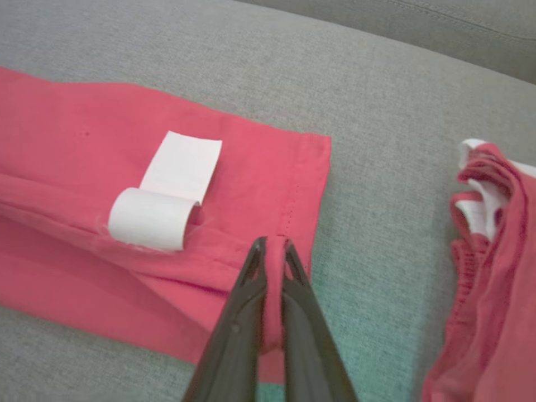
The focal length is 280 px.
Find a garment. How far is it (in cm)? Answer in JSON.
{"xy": [32, 146], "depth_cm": 13.8}
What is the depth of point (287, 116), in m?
0.176
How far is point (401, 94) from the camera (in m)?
0.194
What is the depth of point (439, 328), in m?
0.132
